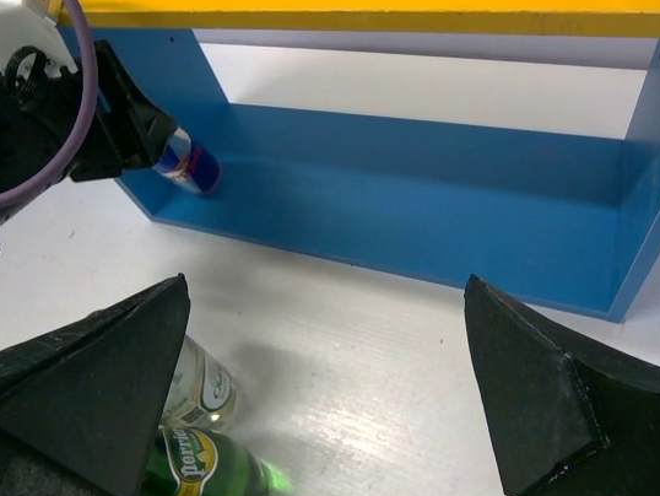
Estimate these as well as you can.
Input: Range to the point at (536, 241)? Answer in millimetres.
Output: The camera is 441 mm from the point at (536, 241).
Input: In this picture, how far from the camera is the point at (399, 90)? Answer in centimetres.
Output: Close to 61.3 cm.
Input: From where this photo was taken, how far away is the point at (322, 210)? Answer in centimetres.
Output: Estimated at 52.4 cm.
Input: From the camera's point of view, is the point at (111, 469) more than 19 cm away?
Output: No
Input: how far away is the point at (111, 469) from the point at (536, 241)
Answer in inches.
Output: I get 16.4 in.
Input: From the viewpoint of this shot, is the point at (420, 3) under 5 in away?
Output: No
